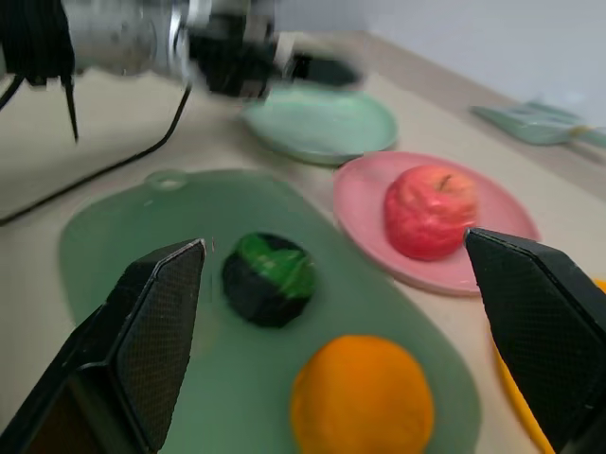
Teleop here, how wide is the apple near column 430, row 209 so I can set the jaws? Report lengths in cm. Probably around 7.8 centimeters.
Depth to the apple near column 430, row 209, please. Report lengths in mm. The camera is 287 millimeters from the apple near column 430, row 209.
